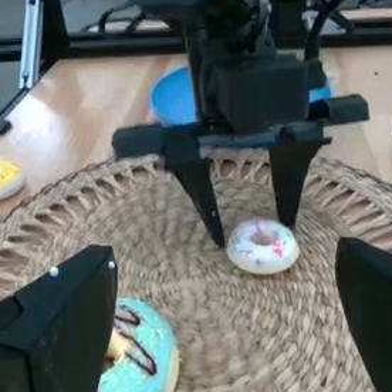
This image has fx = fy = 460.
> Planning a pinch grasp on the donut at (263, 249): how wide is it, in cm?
4.7 centimeters
